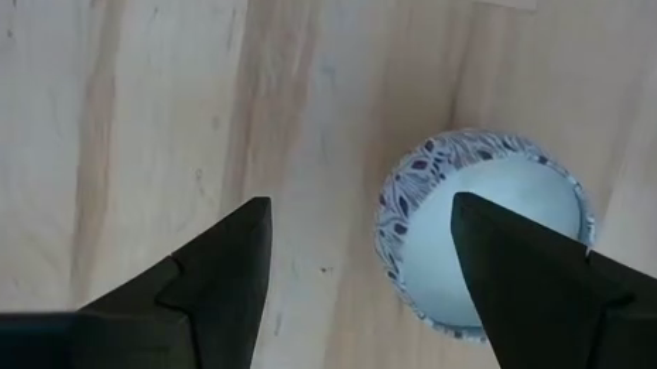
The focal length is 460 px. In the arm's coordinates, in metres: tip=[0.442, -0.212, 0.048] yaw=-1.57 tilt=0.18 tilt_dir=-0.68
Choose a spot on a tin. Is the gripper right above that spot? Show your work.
Tin: at (493, 242)
Going straight down, the gripper lands at: (329, 157)
Error right in the picture ≈ 0.020 m
Error up in the picture ≈ 0.003 m
Picture right, in the arm's axes = (cos(yaw), sin(yaw)) = (cos(-1.57), sin(-1.57)) = (0.001, -1.000)
Picture up, in the arm's axes = (-sin(yaw), cos(yaw)) = (1.000, 0.001)
Move = error right × picture right + error up × picture up = 0.020 × (0.001, -1.000) + 0.003 × (1.000, 0.001) = (0.003, -0.020) m
New position = tip + move = (0.442, -0.212) + (0.003, -0.020) = (0.445, -0.232) m
Length of the move = √(0.003² + (-0.020)²) = 0.02022 m
Lined up (within 0.02 m)? 0.02022 ≥ 0.02, so no
